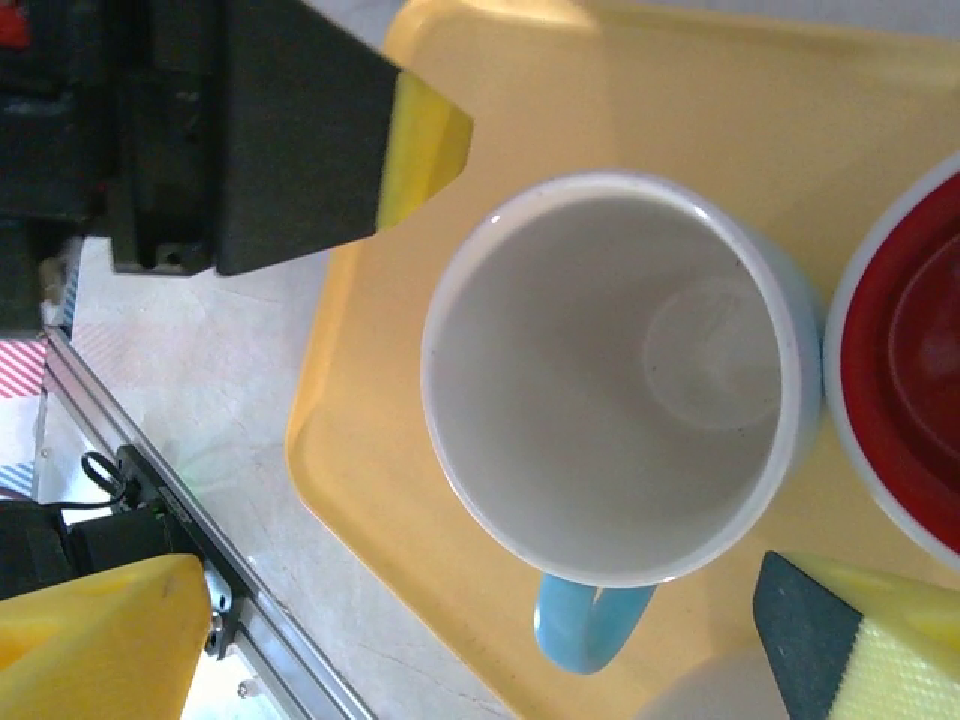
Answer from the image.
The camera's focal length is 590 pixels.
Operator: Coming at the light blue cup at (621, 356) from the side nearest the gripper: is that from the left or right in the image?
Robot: Left.
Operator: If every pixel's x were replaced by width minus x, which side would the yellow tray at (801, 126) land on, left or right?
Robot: Left.
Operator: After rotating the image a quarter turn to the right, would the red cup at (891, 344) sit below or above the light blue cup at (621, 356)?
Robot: Below.
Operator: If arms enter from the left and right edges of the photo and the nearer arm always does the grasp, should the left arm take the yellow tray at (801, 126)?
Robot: No.
